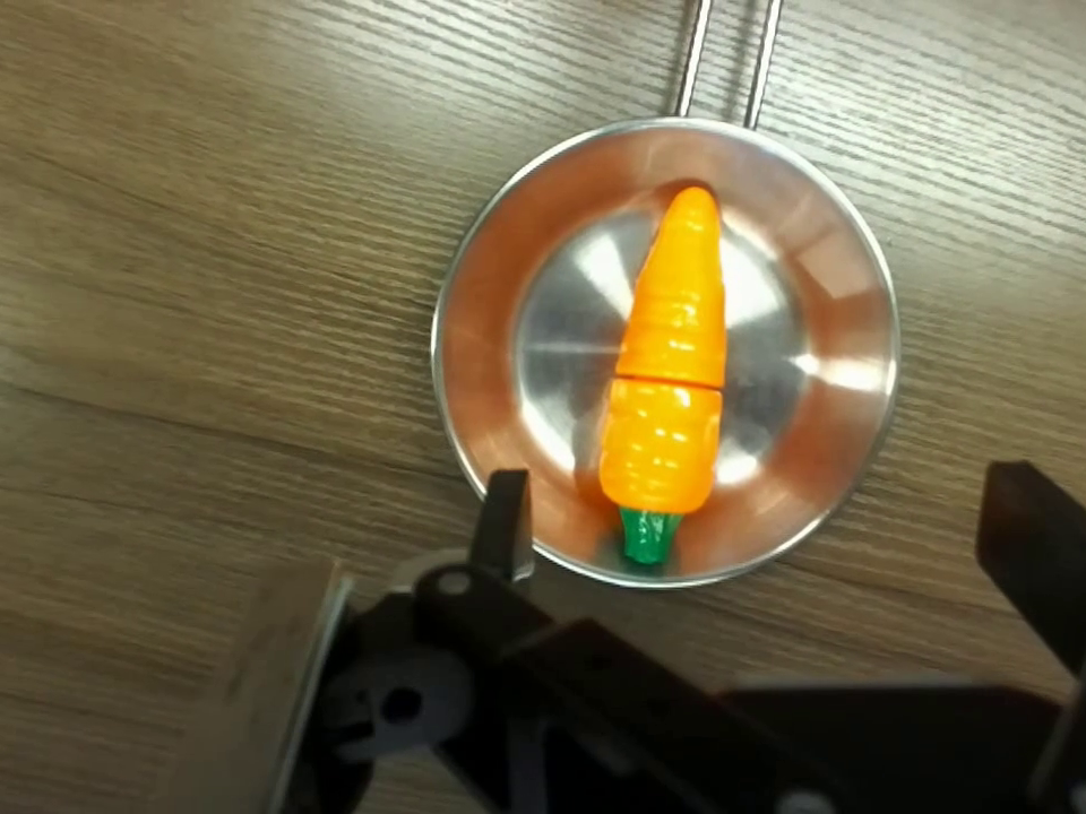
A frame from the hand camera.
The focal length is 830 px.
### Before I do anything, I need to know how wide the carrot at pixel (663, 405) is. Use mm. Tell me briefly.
The width of the carrot at pixel (663, 405) is 32 mm.

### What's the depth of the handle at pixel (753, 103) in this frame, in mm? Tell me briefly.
The depth of the handle at pixel (753, 103) is 262 mm.

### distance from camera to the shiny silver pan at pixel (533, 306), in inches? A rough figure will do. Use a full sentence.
The estimated depth of the shiny silver pan at pixel (533, 306) from the camera is 10 in.

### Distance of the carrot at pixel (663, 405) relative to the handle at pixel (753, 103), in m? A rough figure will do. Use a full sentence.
Going straight from the handle at pixel (753, 103) to the carrot at pixel (663, 405) covers 0.10 m.

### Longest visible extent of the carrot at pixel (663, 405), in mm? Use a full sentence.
The real-world length of the carrot at pixel (663, 405) comes to approximately 115 mm.

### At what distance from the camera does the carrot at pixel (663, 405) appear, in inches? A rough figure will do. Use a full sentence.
The estimated depth of the carrot at pixel (663, 405) from the camera is 9 in.

